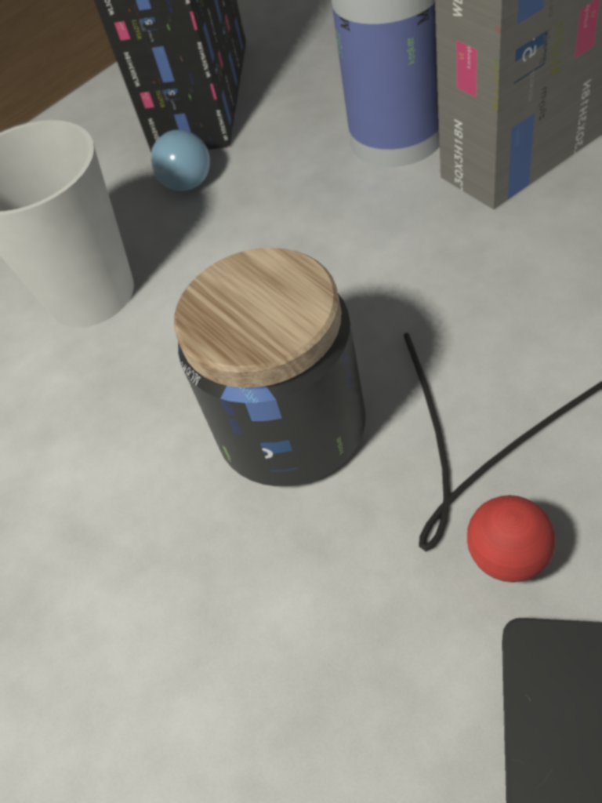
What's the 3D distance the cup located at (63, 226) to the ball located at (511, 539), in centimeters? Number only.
29.7
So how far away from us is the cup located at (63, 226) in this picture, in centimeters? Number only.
44.9
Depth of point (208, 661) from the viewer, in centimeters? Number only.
37.5
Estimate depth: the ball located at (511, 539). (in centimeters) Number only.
34.6
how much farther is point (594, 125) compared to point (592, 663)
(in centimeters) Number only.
20.4
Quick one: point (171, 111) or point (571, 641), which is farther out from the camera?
point (171, 111)
